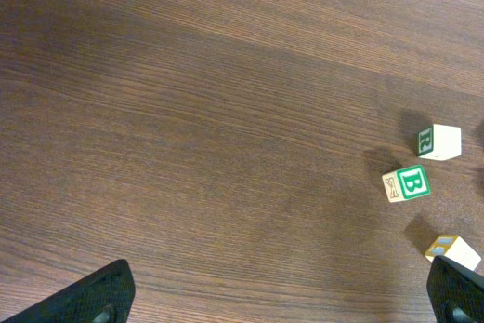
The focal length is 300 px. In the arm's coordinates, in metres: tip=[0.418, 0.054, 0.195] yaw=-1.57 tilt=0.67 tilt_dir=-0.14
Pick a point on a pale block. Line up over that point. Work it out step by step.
Pale block: at (451, 247)
Where the gripper would land: (257, 246)
Offset right in the image ≈ 0.184 m
Offset up in the image ≈ 0.001 m
Image right, in the arm's axes = (cos(yaw), sin(yaw)) = (cos(-1.57), sin(-1.57)) = (0.001, -1.000)
Image up, in the arm's axes = (-sin(yaw), cos(yaw)) = (1.000, 0.001)
Move = offset right × image right + offset up × image up = 0.184 × (0.001, -1.000) + 0.001 × (1.000, 0.001) = (0.001, -0.184) m
Goal = tip + move = (0.418, 0.054) + (0.001, -0.184) = (0.419, -0.130) m
Length of the move = √(0.001² + (-0.184)²) = 0.184 m
Lined up already (within 0.02 m)? 0.184 ≥ 0.02, so no
